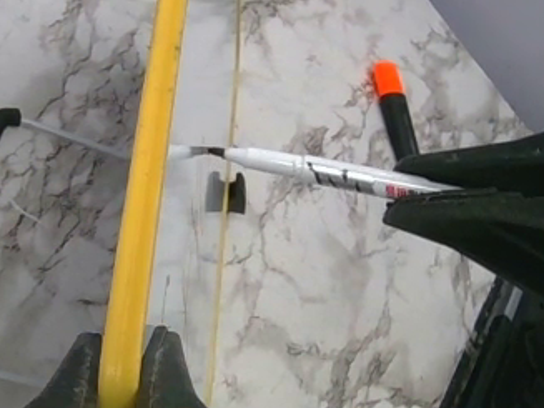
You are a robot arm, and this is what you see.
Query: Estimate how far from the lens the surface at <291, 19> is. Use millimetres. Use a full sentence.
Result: The surface at <291, 19> has a depth from the camera of 637 millimetres.
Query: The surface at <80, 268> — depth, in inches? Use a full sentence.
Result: Relative to the camera, the surface at <80, 268> sits at a depth of 15.5 inches.
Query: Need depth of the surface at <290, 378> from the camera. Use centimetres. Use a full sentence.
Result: From the viewpoint of this photo, the surface at <290, 378> is 46.8 centimetres away.
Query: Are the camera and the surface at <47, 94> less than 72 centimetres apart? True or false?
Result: true
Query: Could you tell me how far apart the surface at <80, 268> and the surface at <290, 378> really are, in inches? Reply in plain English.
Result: Straight-line distance, the surface at <80, 268> to the surface at <290, 378>: 6.3 inches.
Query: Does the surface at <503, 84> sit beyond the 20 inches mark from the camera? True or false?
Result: true
